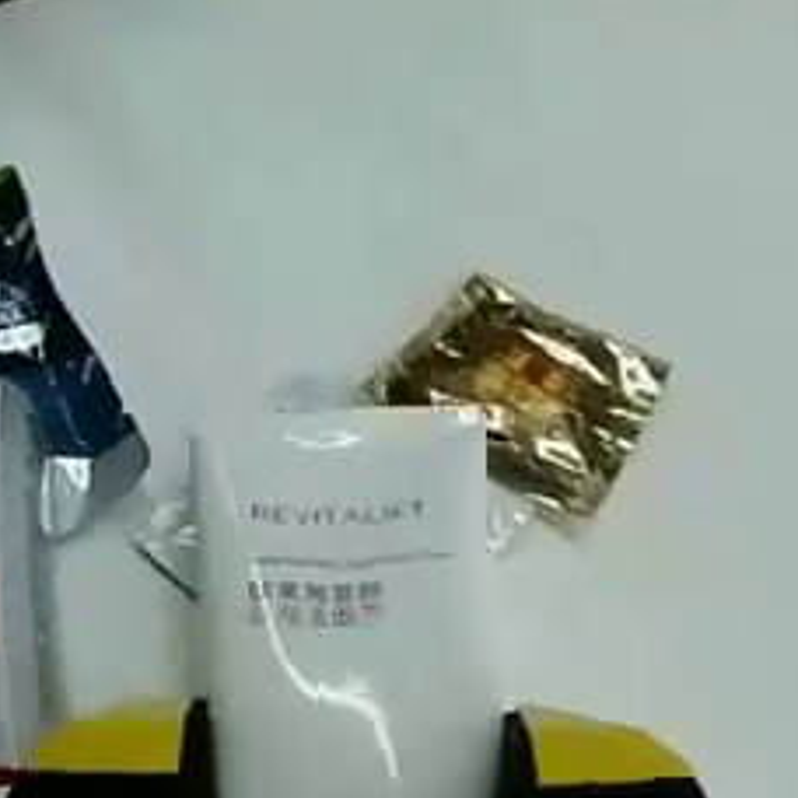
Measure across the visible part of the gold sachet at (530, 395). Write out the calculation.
Real size ~ 6.4 cm
Edge pixels: (420, 329), (627, 454)
Apparent size = sqrt((627 - 420)**2 + (454 - 329)**2) = 242 px
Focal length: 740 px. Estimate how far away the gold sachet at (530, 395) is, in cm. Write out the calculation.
Distance from the camera = focal length * real size / apparent size = 740 * 6.4 / 242 = 19.6 cm
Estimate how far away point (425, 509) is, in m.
0.144
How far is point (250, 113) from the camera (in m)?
0.281
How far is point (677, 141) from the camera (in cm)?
29.4
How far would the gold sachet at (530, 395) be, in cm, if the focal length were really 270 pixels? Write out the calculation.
Distance from the camera = focal length * real size / apparent size = 270 * 6.4 / 242 = 7.1 cm
